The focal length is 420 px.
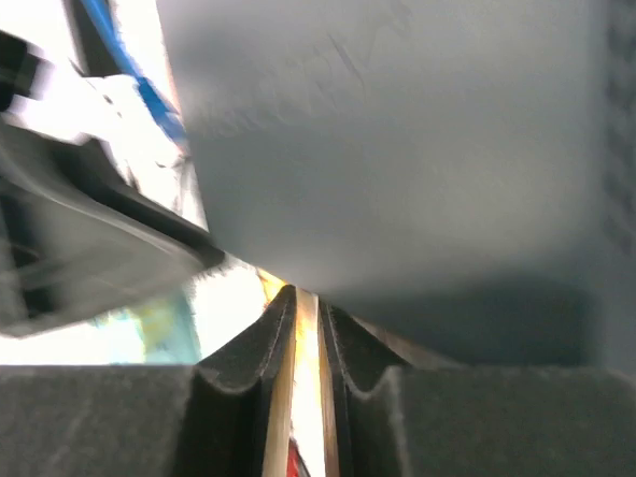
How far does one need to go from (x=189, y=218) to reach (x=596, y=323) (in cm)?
27.0

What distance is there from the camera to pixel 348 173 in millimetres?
101

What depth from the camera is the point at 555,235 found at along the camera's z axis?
70 millimetres

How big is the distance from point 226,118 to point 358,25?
63mm

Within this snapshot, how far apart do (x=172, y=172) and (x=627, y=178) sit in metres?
0.290

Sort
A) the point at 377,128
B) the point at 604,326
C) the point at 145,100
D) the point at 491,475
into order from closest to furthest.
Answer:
the point at 491,475 < the point at 604,326 < the point at 377,128 < the point at 145,100

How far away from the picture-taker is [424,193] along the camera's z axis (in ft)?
0.284

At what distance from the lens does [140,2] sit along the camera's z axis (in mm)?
257

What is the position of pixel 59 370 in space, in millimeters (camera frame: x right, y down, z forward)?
(-21, 11, 34)

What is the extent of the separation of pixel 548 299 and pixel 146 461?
2.67 inches

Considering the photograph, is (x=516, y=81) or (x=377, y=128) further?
(x=377, y=128)

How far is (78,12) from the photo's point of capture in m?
0.324

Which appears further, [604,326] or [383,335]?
[383,335]

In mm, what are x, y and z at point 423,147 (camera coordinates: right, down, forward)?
(21, -18, 83)

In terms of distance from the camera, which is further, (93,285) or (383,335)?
(93,285)

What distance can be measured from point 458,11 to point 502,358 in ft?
0.211

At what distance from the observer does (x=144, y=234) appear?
16.3 centimetres

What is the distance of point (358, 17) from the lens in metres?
0.085

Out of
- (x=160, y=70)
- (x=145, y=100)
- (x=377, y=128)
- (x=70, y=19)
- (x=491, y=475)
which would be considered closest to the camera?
(x=491, y=475)

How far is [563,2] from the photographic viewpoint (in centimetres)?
6.1

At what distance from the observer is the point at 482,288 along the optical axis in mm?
82

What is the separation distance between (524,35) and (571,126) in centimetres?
1.6

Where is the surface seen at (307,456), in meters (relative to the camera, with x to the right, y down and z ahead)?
(-0.006, 0.117, 0.225)
